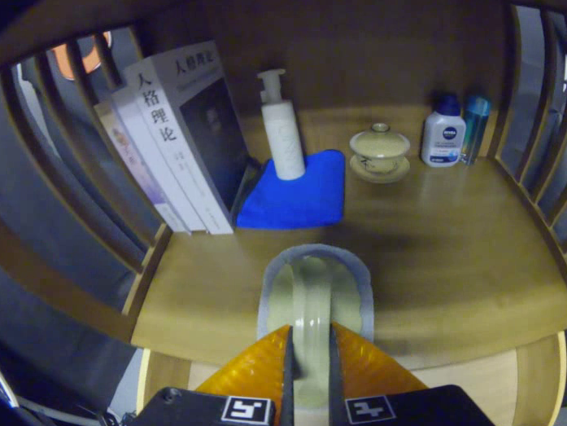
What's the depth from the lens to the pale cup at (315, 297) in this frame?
The pale cup at (315, 297) has a depth from the camera of 0.134m.
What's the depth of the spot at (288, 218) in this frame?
The spot at (288, 218) has a depth from the camera of 0.319m.
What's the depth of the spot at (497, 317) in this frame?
The spot at (497, 317) has a depth from the camera of 0.170m.
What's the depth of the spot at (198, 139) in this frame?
The spot at (198, 139) has a depth from the camera of 0.256m.
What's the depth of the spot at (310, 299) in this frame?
The spot at (310, 299) has a depth from the camera of 0.134m.
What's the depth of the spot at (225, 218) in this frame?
The spot at (225, 218) has a depth from the camera of 0.315m.
